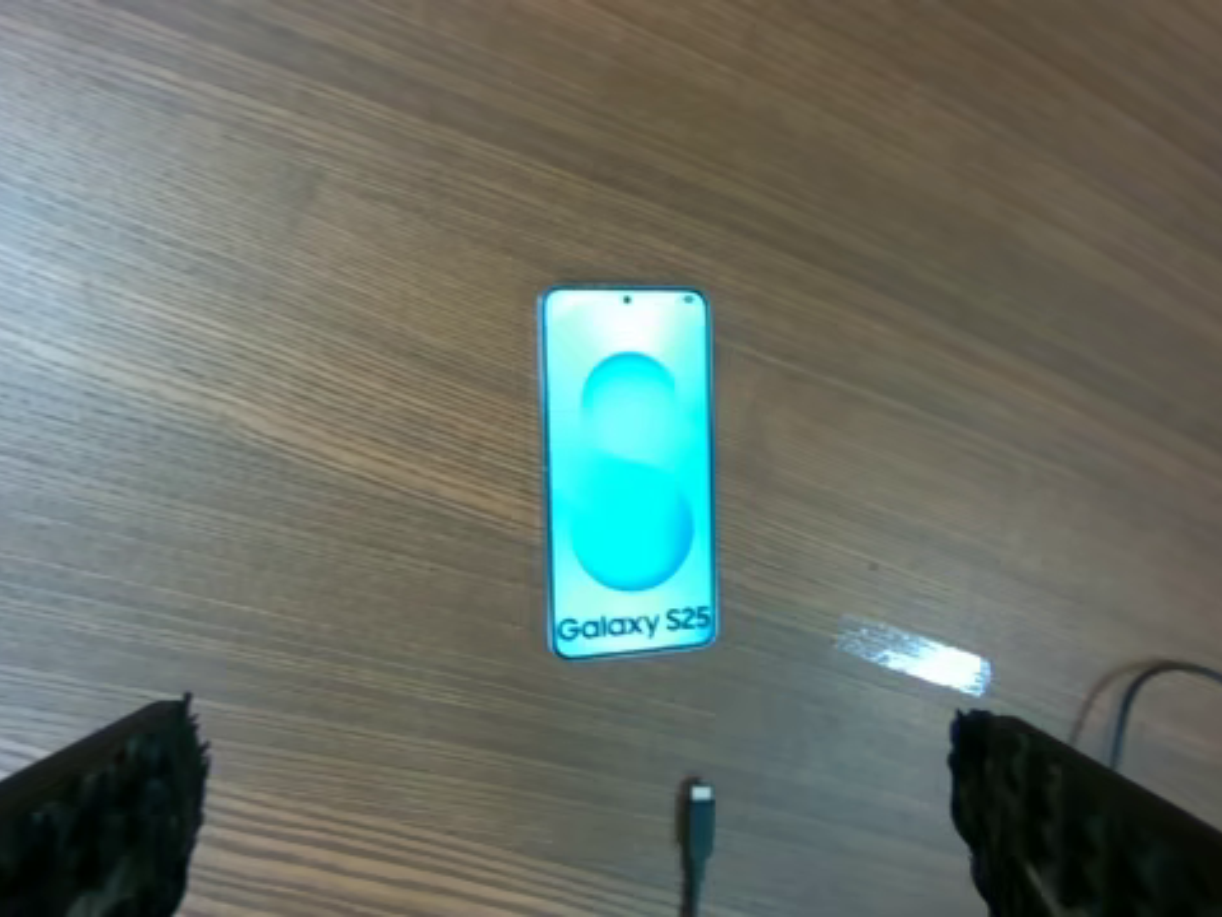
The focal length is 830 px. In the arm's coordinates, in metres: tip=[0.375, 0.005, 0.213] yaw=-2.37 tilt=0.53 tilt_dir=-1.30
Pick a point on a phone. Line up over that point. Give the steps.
Phone: pixel (625, 334)
Going straight down, the gripper lands at: (429, 548)
Gap right in the image ≈ 0.074 m
Gap up in the image ≈ 0.083 m
Image right, in the arm's axes = (cos(yaw), sin(yaw)) = (cos(-2.37), sin(-2.37)) = (-0.717, -0.697)
Image up, in the arm's axes = (-sin(yaw), cos(yaw)) = (0.697, -0.717)
Move = gap right × image right + gap up × image up = 0.074 × (-0.717, -0.697) + 0.083 × (0.697, -0.717) = (0.005, -0.111) m
Target = tip + move = (0.375, 0.005) + (0.005, -0.111) = (0.380, -0.106) m
Distance to move = √(0.005² + (-0.111)²) = 0.111 m
Lined up to begin with (within 0.02 m)? 0.111 ≥ 0.02, so no
